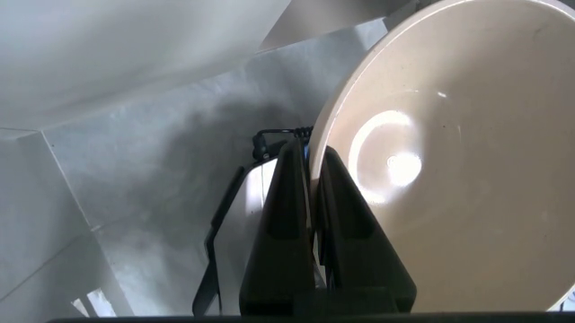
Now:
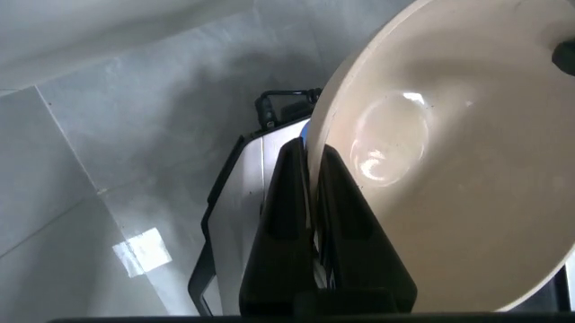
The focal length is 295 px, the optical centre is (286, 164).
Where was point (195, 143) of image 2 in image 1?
[188, 179]
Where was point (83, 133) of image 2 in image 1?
[82, 172]
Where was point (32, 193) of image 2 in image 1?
[42, 226]
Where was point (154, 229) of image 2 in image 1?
[146, 265]
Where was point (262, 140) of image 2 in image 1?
[261, 168]
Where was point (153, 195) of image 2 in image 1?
[145, 230]
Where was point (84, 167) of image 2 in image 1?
[80, 205]
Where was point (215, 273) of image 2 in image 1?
[218, 291]
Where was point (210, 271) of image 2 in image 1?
[213, 290]
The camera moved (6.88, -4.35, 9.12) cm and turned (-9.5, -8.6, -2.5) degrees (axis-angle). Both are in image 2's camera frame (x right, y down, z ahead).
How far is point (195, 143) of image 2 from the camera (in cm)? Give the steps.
Same point in image 1: (188, 179)
Lens distortion: small
Corrected for the turn = (188, 179) rotated by (9.5, 8.6, 2.5) degrees = (235, 127)
Parallax in x = 235 - 195 = 40 px
Pixels from centre = 235 - 286 = -51 px
Depth = (focal length · move right - pixels from centre · move ahead) / parallax = (295 · 6.88 - (-51) · 9.12) / 40 = (2029.6 - (-465.12)) / 40 = 2494.72 / 40 = 62.4 cm
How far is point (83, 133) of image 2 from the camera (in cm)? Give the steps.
Same point in image 1: (82, 172)
Lens distortion: small
Corrected for the turn = (82, 172) rotated by (9.5, 8.6, 2.5) degrees = (141, 117)
Parallax in x = 141 - 83 = 58 px
Pixels from centre = 141 - 286 = -145 px
Depth = (focal length · move right - pixels from centre · move ahead) / parallax = (295 · 6.88 - (-145) · 9.12) / 58 = (2029.6 - (-1322.4)) / 58 = 3352 / 58 = 57.8 cm
